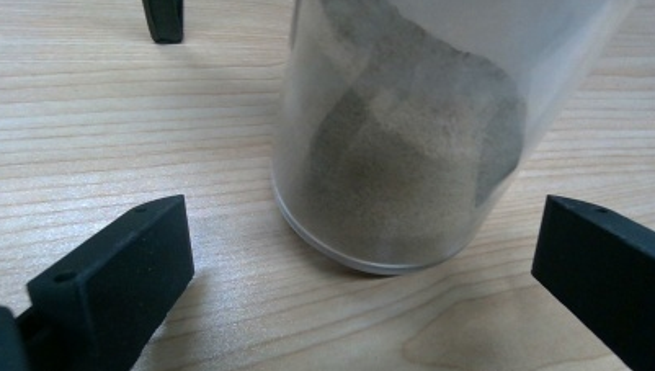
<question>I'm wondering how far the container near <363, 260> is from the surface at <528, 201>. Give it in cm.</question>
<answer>My estimate is 7.6 cm.</answer>
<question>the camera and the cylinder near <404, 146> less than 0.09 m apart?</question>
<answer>yes</answer>
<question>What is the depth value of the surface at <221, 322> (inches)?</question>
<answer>About 3.7 in.</answer>
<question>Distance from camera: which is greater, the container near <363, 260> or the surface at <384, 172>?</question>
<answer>The container near <363, 260> is further.</answer>
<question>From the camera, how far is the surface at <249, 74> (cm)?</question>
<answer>That's 15.5 cm.</answer>
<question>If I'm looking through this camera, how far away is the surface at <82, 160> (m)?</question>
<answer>Somewhere near 0.116 m.</answer>
